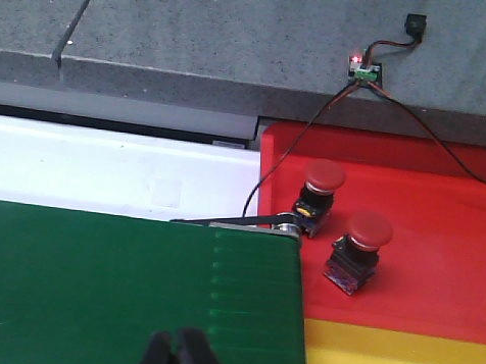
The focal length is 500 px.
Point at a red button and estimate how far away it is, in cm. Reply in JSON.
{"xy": [369, 228], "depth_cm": 42.3}
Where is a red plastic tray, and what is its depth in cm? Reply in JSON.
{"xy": [437, 286], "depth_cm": 48.2}
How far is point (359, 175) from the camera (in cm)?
57.5
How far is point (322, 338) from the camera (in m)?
0.432
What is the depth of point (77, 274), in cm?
38.9
